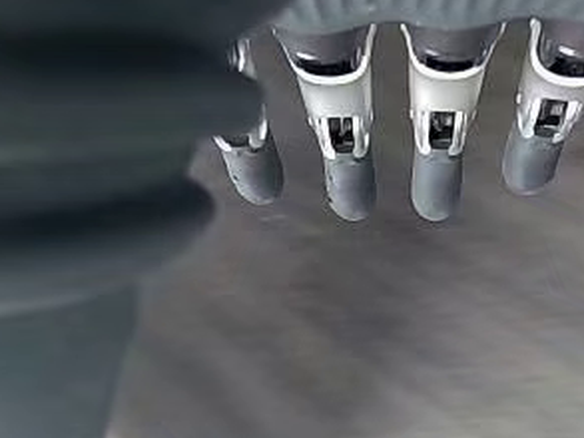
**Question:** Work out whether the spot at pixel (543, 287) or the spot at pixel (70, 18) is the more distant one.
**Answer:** spot at pixel (543, 287)

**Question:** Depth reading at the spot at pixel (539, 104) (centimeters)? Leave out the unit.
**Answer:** 15.4

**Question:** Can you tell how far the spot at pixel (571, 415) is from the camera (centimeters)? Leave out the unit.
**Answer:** 64.6

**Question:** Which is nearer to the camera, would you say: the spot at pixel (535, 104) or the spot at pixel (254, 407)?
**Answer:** spot at pixel (535, 104)

